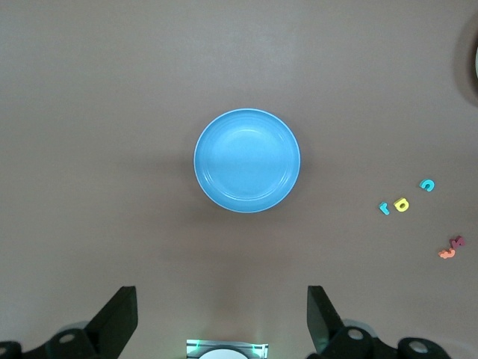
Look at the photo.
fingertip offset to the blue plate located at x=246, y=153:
0.02 m right; 0.08 m up; 0.40 m forward
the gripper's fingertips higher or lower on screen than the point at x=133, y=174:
lower
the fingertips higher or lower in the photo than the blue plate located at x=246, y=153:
lower
